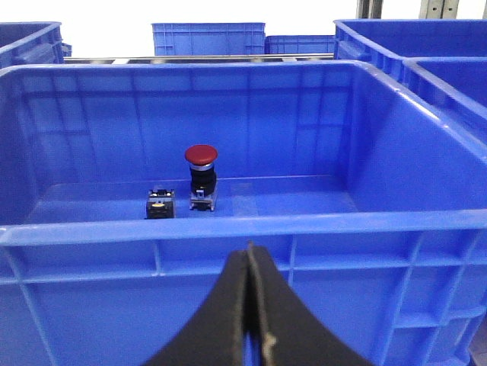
Comparing the box seen at (175, 38) and the red button, the more distant object is the box.
The physical width of the red button comes out to 3.7 centimeters.
In the real scene, the box seen at (175, 38) and the red button seen at (198, 154) are separated by 113.2 centimeters, point to point.
